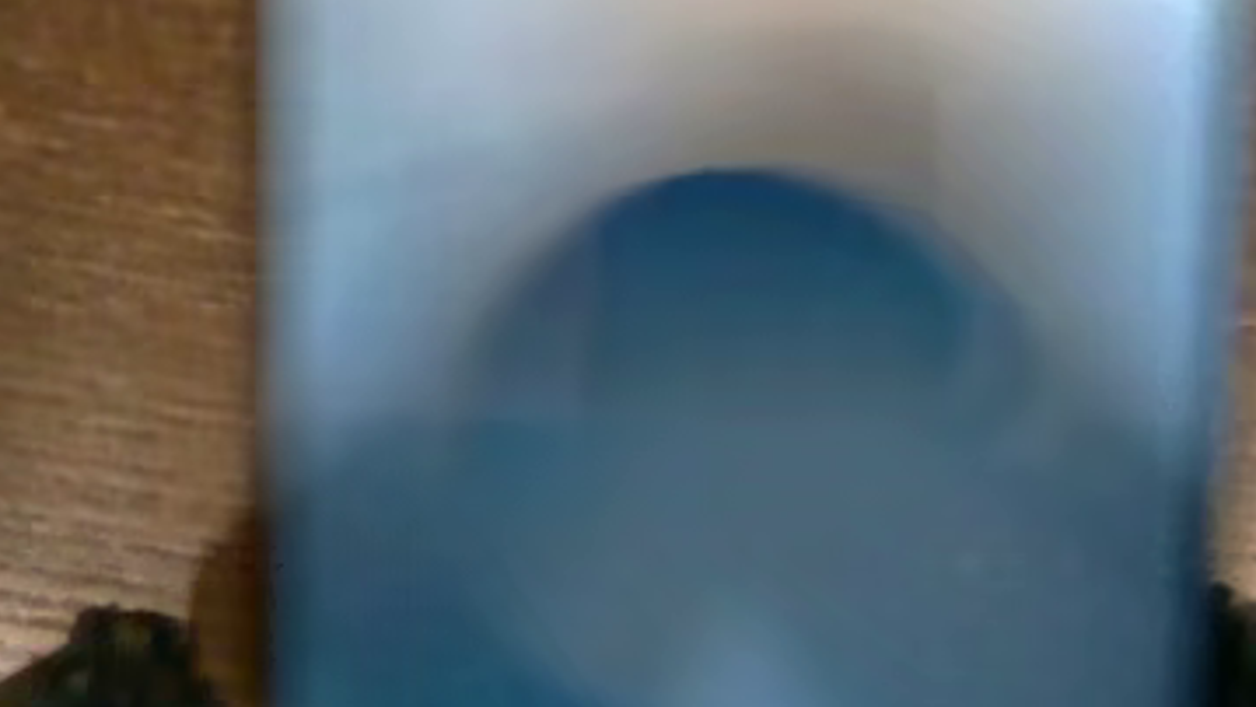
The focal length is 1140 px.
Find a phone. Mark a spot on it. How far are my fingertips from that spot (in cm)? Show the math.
Where the fingertips would meet: at (694, 670), depth: about 9.5 cm
Phone: at (753, 78), depth: about 9.7 cm
Ahead = object depth - fingertip depth = 9.7 - 9.5 = 0.2 cm
Right of the fingertips: about 0.5 cm
Down from the fingertips: about -5.0 cm
Distance = sqrt(ahead^2 + right^2 + down^2) = sqrt(0.2^2 + 0.5^2 + (-5.0)^2) = 5.0 cm
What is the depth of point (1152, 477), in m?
0.099
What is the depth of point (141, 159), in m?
0.100
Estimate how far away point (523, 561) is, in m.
0.099
